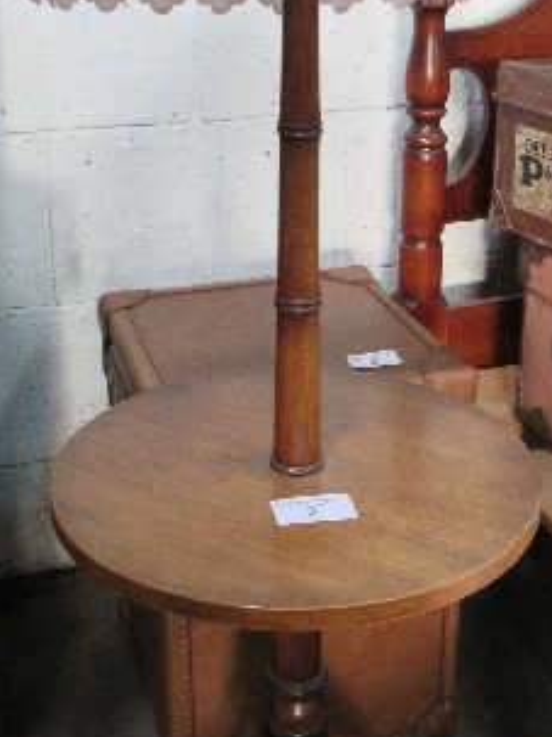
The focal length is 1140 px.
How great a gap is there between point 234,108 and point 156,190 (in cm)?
20

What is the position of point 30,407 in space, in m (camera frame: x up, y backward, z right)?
(-0.07, -2.12, -0.45)

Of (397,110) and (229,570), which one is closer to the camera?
(229,570)

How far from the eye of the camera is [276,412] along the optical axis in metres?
1.16

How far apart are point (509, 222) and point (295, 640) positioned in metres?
0.97

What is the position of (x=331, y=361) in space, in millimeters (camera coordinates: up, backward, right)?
(12, -1647, 81)

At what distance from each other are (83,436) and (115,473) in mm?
98

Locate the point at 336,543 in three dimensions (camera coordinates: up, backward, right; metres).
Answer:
(-0.16, -1.05, 0.06)

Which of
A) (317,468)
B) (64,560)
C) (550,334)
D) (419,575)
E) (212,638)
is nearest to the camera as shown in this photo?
(419,575)

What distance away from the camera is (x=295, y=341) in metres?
1.10

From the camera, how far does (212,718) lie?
169 cm

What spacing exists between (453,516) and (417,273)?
3.32 feet

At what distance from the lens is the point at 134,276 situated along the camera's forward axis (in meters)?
2.07

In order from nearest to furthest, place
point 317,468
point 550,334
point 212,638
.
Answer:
point 317,468
point 212,638
point 550,334

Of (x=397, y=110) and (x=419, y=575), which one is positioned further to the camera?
(x=397, y=110)

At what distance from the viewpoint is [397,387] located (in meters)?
1.40

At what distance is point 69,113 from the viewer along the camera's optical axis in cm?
192

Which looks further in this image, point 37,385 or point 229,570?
point 37,385

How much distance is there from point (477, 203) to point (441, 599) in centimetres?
125

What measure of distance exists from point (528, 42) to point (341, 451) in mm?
1086

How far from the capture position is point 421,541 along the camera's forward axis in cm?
105

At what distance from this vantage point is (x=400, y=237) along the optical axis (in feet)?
7.19

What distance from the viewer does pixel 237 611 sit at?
957 millimetres
